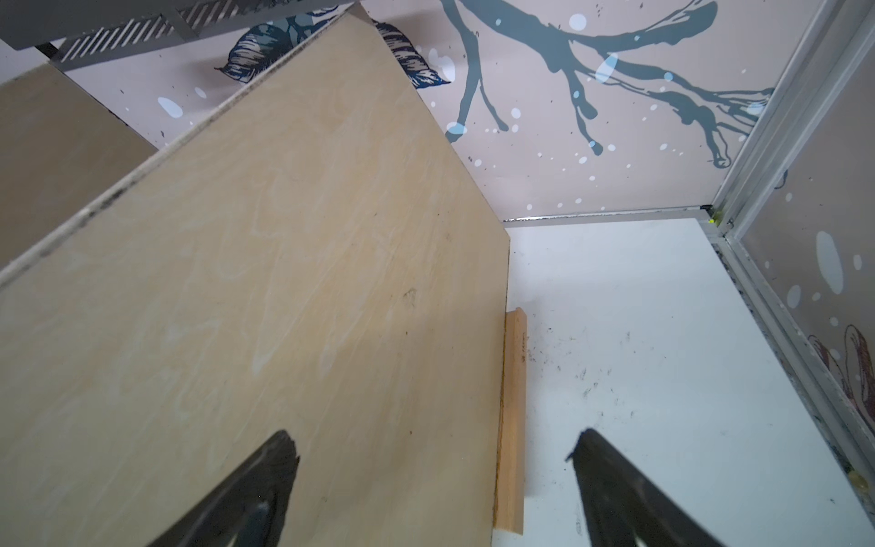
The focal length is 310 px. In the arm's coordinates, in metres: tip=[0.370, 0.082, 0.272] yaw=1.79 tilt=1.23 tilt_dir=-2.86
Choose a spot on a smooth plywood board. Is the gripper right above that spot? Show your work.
Smooth plywood board: pixel (284, 287)
Where the gripper would land: (483, 527)
Gap right in the picture ~ -0.076 m
Gap up in the picture ~ 0.068 m
Picture right, in the arm's axes = (cos(yaw), sin(yaw)) = (cos(1.79), sin(1.79)) = (-0.217, 0.976)
Picture up, in the arm's axes = (-sin(yaw), cos(yaw)) = (-0.976, -0.217)
Move = gap right * picture right + gap up * picture up = -0.076 * (-0.217, 0.976) + 0.068 * (-0.976, -0.217) = (-0.050, -0.089) m
Goal = tip + move = (0.370, 0.082) + (-0.050, -0.089) = (0.320, -0.007) m
Length of the move = sqrt((-0.050)**2 + (-0.089)**2) = 0.102 m
Lined up (within 0.02 m)? 0.102 >= 0.02, so no
